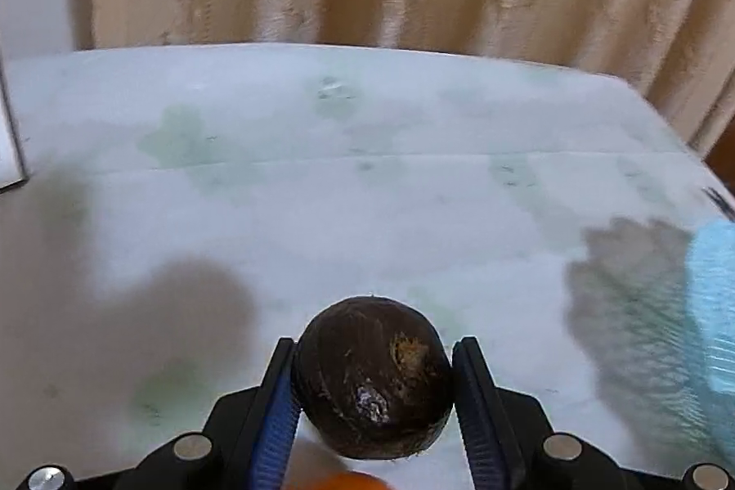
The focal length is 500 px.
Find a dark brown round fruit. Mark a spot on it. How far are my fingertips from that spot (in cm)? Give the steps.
Where the fingertips would meet: at (376, 354), depth ≈ 13.1 cm
Dark brown round fruit: at (372, 389), depth ≈ 10.1 cm
Ahead = object depth - fingertip depth = 10.1 - 13.1 = -3.0 cm
Right of the fingertips ≈ -0.1 cm
Down from the fingertips ≈ 0.0 cm
Straight-line distance = sqrt(ahead^2 + right^2 + down^2) = sqrt((-3.0)^2 + (-0.1)^2 + 0.0^2) = 3.0 cm
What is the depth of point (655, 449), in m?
0.22
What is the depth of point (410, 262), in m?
0.28
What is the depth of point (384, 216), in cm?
29.5
